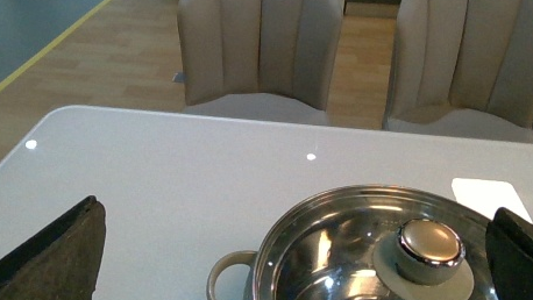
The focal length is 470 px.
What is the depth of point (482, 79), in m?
1.381
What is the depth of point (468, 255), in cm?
37.5
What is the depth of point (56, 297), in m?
0.080
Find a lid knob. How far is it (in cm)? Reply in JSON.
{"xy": [430, 257], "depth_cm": 31.0}
